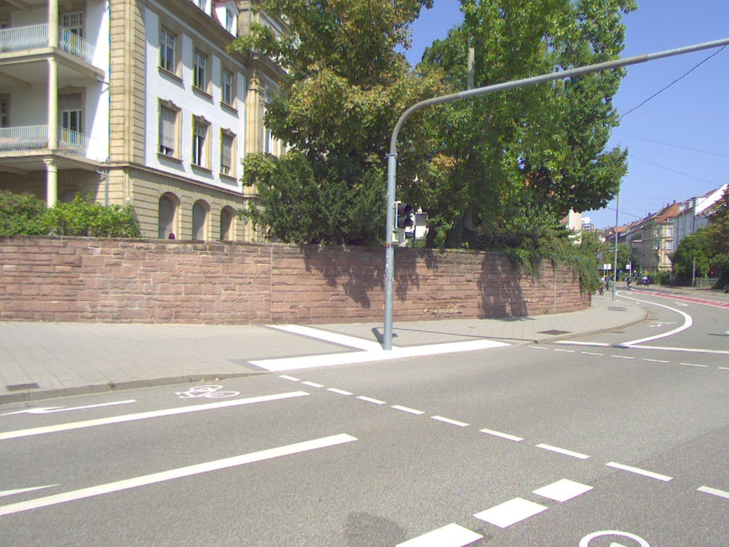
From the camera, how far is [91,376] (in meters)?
7.95

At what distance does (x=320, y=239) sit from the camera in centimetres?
1648

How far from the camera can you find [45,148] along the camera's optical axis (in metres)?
24.3

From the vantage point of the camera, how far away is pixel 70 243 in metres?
14.7

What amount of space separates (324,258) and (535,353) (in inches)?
278

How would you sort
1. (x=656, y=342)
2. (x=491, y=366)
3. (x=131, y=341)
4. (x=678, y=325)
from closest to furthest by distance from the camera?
(x=491, y=366)
(x=131, y=341)
(x=656, y=342)
(x=678, y=325)

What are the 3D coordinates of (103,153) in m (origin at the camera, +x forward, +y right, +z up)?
(27.04, -12.72, 5.65)

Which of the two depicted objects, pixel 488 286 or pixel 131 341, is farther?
pixel 488 286

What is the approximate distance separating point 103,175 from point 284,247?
1542 centimetres

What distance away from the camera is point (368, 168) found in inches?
663

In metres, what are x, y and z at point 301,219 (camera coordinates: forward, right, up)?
(16.05, -1.80, 1.50)

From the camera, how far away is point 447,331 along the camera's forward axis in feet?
50.9

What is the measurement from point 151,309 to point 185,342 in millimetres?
3927

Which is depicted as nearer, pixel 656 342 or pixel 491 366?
pixel 491 366

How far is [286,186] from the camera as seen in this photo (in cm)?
1584

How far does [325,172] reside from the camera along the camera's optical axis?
16162 millimetres

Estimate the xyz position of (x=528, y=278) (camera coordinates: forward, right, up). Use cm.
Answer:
(2160, 644, -20)

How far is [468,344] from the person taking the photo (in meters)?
13.1

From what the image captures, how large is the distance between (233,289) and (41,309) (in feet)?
16.3

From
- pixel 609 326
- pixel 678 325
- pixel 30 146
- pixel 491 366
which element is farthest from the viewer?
pixel 30 146

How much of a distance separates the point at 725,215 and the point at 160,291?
78.6 m

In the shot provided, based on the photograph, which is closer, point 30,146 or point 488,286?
point 488,286

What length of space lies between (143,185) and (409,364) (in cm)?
2181
